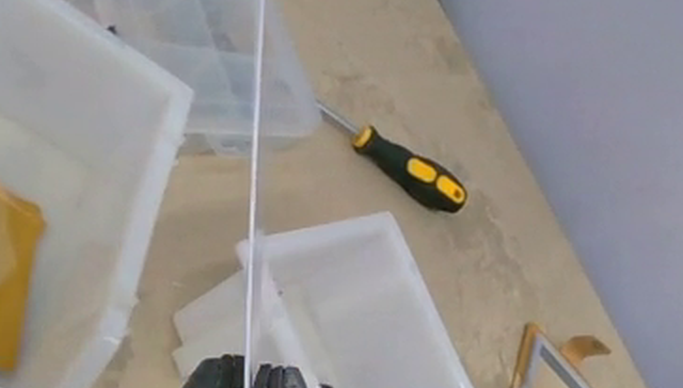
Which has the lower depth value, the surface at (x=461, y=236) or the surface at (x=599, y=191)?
surface at (x=461, y=236)
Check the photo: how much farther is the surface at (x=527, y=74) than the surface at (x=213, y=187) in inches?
13.9
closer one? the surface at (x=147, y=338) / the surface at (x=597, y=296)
surface at (x=147, y=338)
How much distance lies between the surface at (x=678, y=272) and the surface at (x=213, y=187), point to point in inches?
19.2
